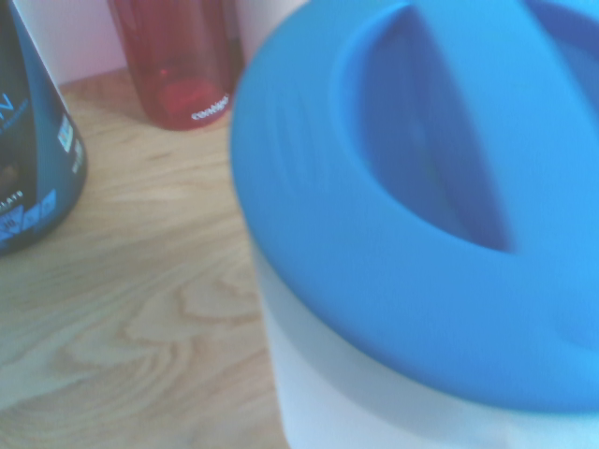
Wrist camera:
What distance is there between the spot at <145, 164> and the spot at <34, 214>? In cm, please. About 8.8 cm.
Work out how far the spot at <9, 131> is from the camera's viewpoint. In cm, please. The depth is 31.6 cm.
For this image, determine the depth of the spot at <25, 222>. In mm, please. Its depth is about 353 mm.
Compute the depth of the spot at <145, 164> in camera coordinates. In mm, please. About 416 mm.
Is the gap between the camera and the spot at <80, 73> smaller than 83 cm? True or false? true
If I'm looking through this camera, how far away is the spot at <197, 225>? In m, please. 0.388 m from the camera.
